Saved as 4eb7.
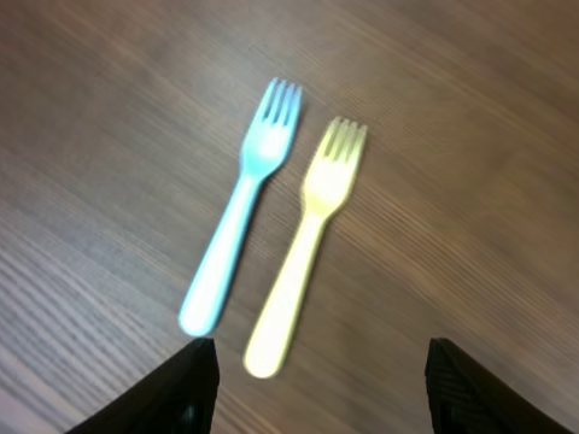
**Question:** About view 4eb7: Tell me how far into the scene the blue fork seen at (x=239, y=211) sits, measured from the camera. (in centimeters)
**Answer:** I'd say 24.0 cm.

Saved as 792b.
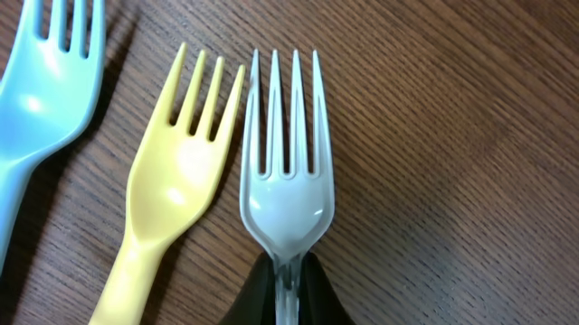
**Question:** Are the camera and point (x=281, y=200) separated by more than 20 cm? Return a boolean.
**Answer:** False

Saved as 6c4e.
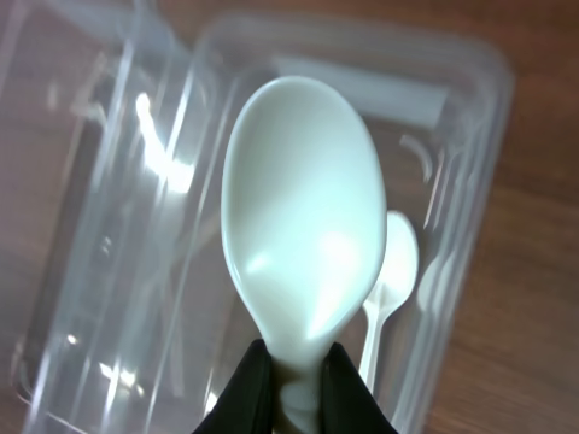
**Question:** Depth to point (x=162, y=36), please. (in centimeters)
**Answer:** Maybe 29.8 cm.

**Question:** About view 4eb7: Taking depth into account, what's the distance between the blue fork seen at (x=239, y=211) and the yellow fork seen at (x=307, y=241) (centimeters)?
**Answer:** Somewhere around 4.5 cm.

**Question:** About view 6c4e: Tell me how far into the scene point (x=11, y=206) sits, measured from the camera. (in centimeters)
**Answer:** I'd say 33.1 cm.

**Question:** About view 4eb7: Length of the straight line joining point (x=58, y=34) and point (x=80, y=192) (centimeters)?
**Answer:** It comes to 9.9 cm.

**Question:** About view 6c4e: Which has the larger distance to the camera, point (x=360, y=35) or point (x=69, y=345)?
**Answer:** I think point (x=69, y=345).

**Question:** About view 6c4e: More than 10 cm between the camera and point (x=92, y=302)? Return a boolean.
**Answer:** True

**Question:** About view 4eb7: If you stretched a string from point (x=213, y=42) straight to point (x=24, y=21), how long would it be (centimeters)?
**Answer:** Just about 12.0 cm.

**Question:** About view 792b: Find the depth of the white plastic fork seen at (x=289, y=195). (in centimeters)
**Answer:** Its depth is about 9.1 cm.

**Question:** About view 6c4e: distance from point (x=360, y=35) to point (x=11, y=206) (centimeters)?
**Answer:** It's about 31.1 cm.

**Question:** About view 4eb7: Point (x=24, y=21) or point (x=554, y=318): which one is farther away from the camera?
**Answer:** The more distant is point (x=24, y=21).

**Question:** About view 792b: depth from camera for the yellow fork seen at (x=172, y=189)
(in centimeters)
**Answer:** The yellow fork seen at (x=172, y=189) sits about 9.2 cm away.

